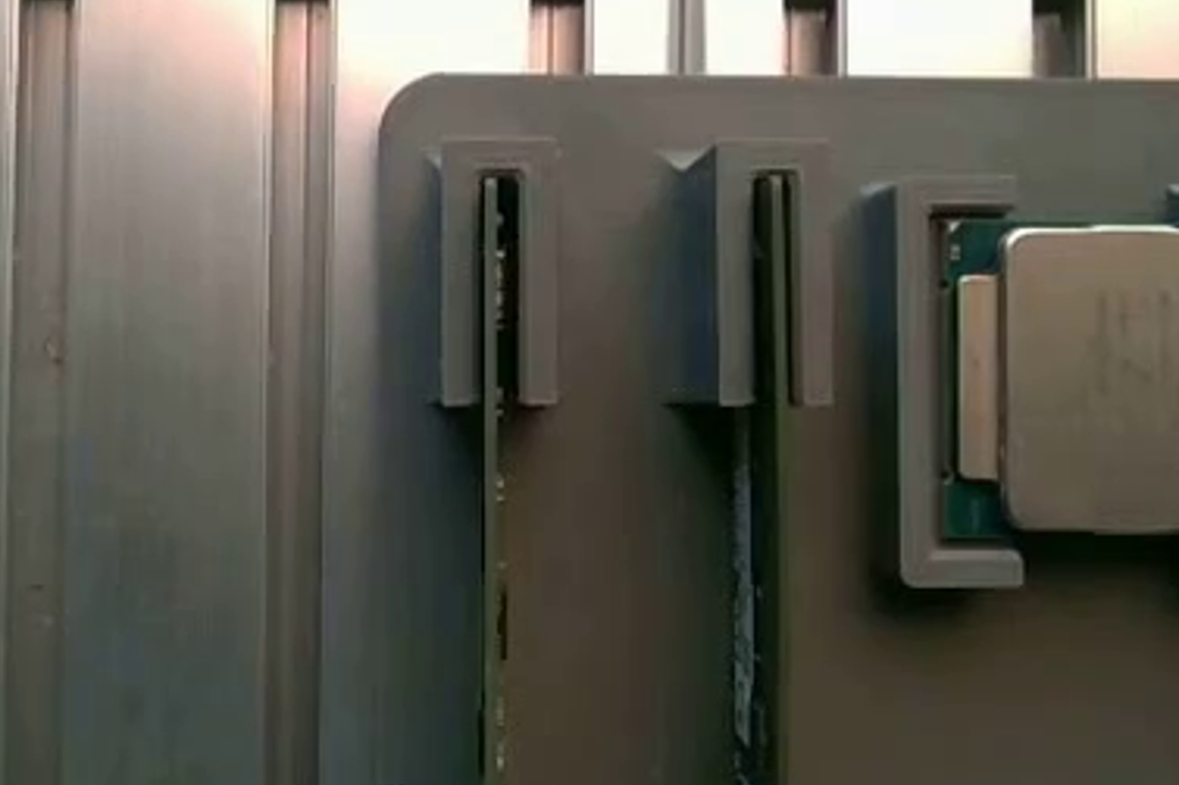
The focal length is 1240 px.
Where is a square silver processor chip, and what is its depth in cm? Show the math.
Pixel: (1136, 326)
Endpoints: (1135, 229), (1135, 533)
Apparent size = 533 - 229 = 304 px
Actual size ~ 4.2 cm
Depth = focal length * actual size / apparent size = 1240 * 4.2 / 304 = 17.1 cm
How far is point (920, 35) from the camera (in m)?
0.19
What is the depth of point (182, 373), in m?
0.19
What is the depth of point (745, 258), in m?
0.16
